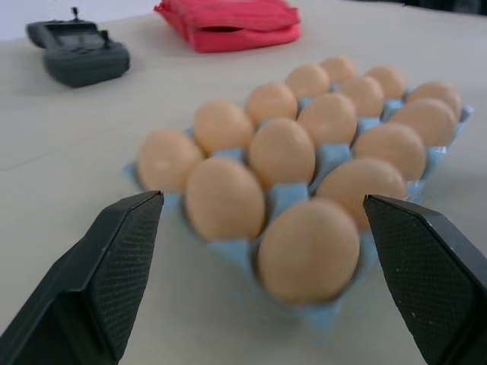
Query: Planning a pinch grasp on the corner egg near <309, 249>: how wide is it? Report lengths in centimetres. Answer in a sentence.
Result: For the corner egg near <309, 249>, the width is 3.9 cm.
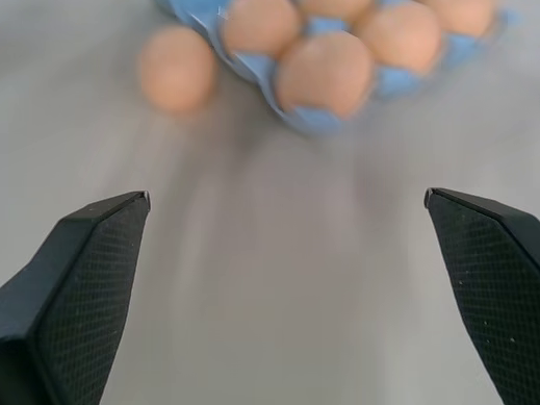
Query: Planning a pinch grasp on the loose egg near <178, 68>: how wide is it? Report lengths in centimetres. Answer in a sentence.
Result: For the loose egg near <178, 68>, the width is 3.9 cm.
